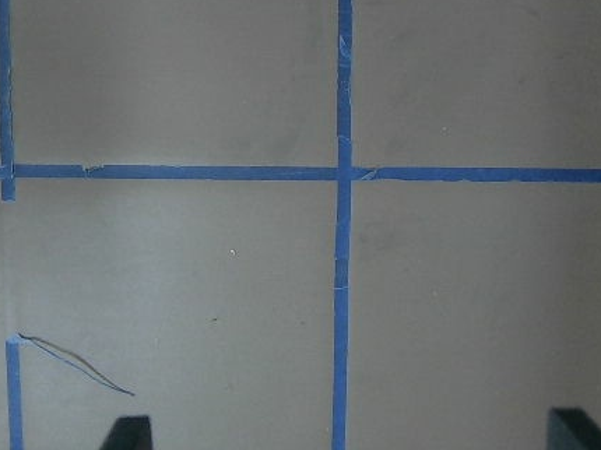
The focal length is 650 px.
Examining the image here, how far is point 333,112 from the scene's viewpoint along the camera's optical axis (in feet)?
1.518

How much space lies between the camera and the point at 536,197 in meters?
0.469

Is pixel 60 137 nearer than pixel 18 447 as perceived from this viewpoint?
Yes

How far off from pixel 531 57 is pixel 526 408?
259 mm

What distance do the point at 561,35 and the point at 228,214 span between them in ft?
0.879

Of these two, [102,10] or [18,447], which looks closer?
[102,10]

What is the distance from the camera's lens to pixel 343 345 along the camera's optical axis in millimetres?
490

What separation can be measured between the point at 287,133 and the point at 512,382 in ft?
0.818

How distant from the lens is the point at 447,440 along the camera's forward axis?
0.500 metres

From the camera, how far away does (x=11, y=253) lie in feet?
1.589

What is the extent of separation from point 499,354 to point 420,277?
83 millimetres

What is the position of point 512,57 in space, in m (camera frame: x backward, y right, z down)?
(-0.454, 0.149, -0.118)

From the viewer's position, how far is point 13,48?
46.0 centimetres

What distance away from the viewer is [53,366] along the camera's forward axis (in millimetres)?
497

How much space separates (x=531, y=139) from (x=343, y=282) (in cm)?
17.1

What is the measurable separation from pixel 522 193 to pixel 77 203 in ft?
1.062

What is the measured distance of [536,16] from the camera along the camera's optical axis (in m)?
0.449

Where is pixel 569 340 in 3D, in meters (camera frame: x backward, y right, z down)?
(-0.486, 0.199, 0.085)

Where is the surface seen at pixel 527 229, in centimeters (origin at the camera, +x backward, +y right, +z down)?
(-47.3, 16.5, 0.3)

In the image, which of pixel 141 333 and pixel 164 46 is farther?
pixel 141 333

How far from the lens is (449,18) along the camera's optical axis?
1.478 feet
